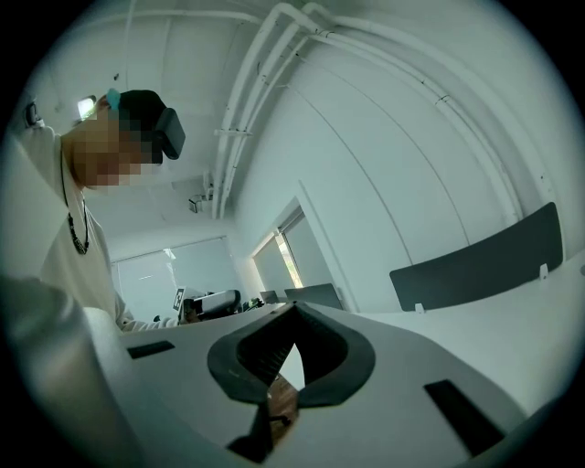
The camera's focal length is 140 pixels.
Q1. Verify: pixel (282, 213) has smaller depth from the camera than pixel (186, 175).
A1. yep

Q2. In this picture, how far from the camera is pixel (343, 191)?
A2. roughly 0.84 meters

Q3. What depth does the camera see pixel (279, 184) at?
A3. roughly 1.38 meters

Q4. Give me the depth of pixel (303, 130).
A4. roughly 0.98 meters

Q5. 4 meters: is pixel (268, 201) farther than that from the camera?
A5. nope

Q6. Checking: how far is pixel (281, 227) from my camera right now?
A6. roughly 1.84 meters

Q7. How far is pixel (343, 191) located from pixel (268, 201)?
A7. roughly 1.02 meters

